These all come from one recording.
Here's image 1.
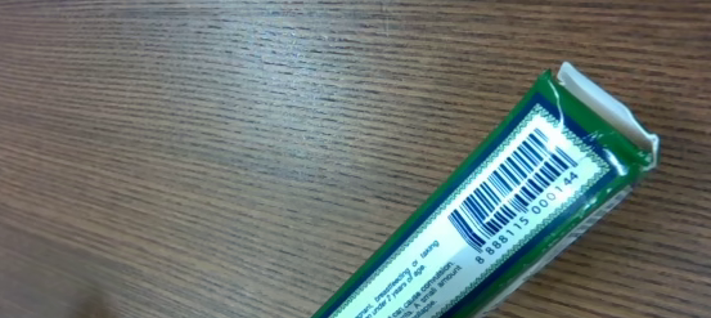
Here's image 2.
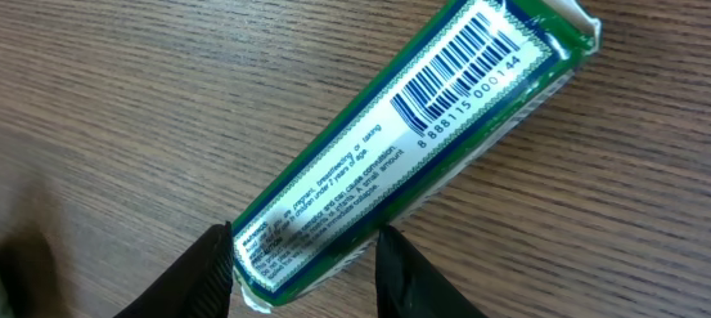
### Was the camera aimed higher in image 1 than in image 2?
yes

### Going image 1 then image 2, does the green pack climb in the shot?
yes

